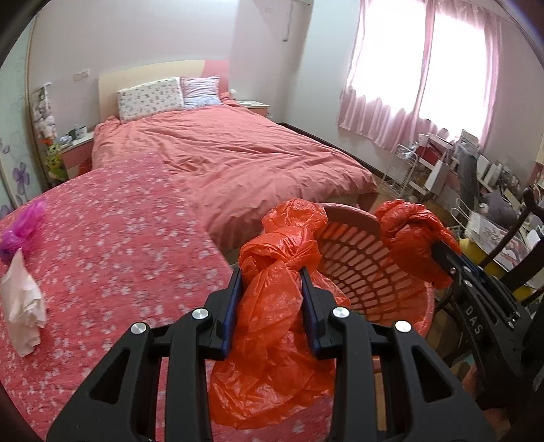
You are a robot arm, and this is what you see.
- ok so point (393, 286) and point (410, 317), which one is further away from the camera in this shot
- Point (393, 286) sits farther back.
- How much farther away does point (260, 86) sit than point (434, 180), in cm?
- Roughly 116.7 cm farther from the camera.
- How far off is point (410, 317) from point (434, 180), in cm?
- Roughly 158.0 cm in a straight line.
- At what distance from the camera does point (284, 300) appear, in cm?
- That's 8.9 cm.
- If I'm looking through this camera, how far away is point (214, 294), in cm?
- Close to 9.1 cm.
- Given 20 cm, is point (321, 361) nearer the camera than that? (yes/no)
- Yes
